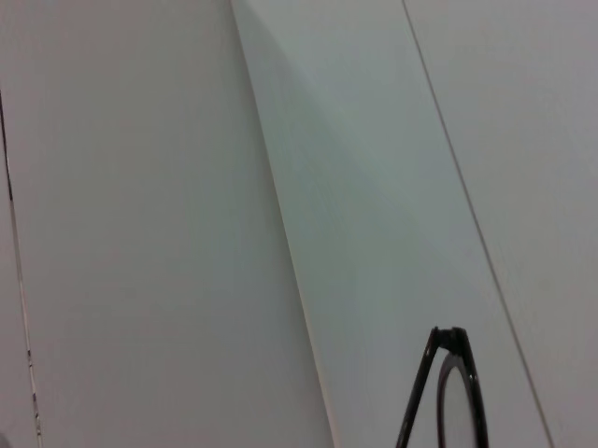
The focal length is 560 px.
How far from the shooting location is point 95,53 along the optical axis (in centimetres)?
74.7

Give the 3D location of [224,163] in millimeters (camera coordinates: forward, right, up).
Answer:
(791, -113, 86)

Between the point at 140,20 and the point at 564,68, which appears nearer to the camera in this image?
the point at 564,68

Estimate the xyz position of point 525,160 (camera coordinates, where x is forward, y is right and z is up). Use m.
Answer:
(0.479, 0.185, 0.055)

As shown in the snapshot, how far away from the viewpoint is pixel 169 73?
2.548 feet

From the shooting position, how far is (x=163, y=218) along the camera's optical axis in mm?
749

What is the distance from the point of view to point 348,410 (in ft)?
2.370

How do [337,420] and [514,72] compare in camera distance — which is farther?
[337,420]

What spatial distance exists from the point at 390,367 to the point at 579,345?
0.240 m

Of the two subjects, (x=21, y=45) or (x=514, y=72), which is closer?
(x=514, y=72)

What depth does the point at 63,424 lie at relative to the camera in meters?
0.678

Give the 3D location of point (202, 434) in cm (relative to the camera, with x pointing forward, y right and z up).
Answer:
(72.2, -13.1, -26.5)

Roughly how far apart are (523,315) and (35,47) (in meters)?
0.651

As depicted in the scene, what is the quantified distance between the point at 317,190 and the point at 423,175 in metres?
0.181

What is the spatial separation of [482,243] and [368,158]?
0.180 meters

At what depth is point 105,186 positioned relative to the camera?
28.64 inches

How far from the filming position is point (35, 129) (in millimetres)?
710

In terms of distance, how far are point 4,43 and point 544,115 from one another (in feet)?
2.087

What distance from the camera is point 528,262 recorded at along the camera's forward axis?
0.480 meters

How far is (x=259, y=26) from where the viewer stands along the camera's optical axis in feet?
2.513

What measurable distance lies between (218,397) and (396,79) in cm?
45.3
